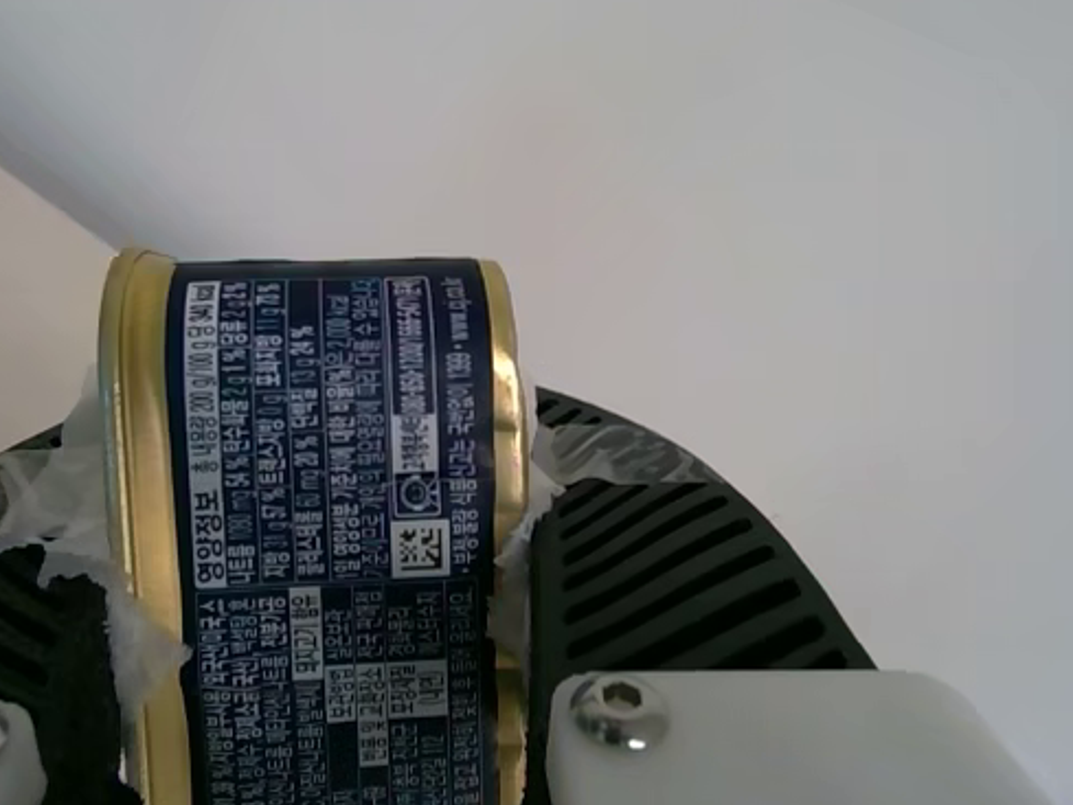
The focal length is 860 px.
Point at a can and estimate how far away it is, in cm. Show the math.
Pixel: (314, 417)
Endpoints: (132, 586), (494, 586)
Size in pixels = 494 - 132 = 362 px
True size ≈ 4.1 cm
Distance = focal length * true size / size in pixels = 860 * 4.1 / 362 = 9.7 cm
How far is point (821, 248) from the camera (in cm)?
60.1
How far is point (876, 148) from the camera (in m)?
0.540
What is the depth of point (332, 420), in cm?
9.8
